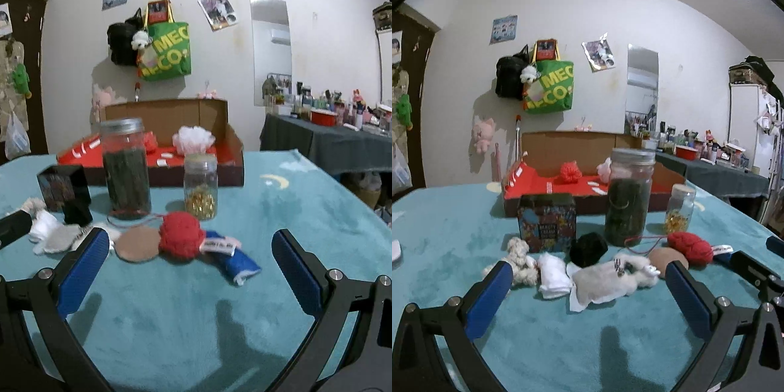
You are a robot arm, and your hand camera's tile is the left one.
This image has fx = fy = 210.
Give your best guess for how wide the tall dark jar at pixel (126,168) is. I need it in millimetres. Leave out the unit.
54
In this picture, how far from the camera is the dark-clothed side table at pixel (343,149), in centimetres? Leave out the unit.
72.4
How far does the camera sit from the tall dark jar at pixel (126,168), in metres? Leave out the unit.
0.234
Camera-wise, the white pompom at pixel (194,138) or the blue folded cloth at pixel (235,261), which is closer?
blue folded cloth
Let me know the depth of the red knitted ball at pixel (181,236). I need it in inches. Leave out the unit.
7.3
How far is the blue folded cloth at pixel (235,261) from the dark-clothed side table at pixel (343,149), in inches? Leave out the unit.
34.6
